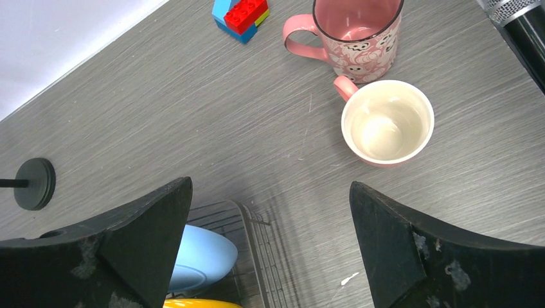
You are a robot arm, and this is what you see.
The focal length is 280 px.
Prompt: From the camera's point of view, which is nearer: point (326, 183) or point (424, 260)?
Response: point (424, 260)

Prompt: In terms of distance from the camera, does point (279, 90) exceed point (407, 65)? Yes or no?
Response: yes

Prompt: Determine the distance from point (110, 156) to point (279, 90).
Response: 0.35 m

